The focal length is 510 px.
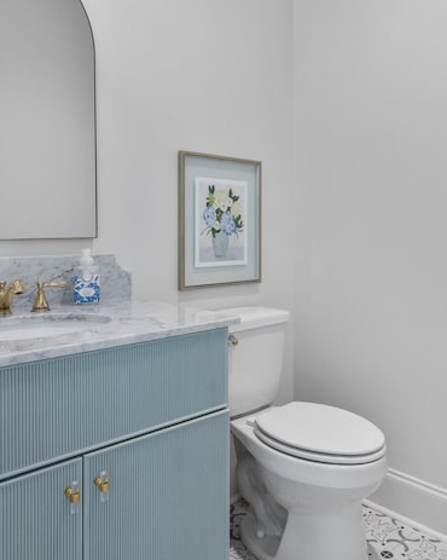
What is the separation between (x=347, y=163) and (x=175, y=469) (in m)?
1.42

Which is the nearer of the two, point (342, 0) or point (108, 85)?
point (108, 85)

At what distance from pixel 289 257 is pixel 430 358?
30.5 inches

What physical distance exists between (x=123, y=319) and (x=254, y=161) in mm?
1090

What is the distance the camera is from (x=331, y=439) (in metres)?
1.59

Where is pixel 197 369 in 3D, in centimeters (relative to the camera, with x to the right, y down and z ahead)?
(-6, 21, 125)

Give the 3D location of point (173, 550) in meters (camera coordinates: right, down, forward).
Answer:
(-0.12, 0.64, 1.24)

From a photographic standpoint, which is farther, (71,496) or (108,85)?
(108,85)

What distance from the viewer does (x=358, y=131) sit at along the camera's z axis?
204cm

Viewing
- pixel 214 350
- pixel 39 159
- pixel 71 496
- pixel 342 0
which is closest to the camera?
pixel 71 496

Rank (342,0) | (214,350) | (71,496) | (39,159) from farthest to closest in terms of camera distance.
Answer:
1. (342,0)
2. (39,159)
3. (214,350)
4. (71,496)

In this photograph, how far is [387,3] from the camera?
74.7 inches

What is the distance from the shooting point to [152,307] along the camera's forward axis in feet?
5.00

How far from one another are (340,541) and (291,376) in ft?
2.86

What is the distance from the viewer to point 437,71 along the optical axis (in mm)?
1771

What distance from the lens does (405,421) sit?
1.98 meters

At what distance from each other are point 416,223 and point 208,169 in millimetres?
823

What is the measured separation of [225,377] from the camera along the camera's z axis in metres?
1.31

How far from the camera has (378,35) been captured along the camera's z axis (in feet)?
6.37

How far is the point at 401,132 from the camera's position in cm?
190

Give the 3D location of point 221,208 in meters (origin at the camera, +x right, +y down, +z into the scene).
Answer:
(0.00, -0.29, 2.04)

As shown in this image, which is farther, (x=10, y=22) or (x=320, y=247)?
(x=320, y=247)

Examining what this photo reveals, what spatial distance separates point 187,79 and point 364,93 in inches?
28.3
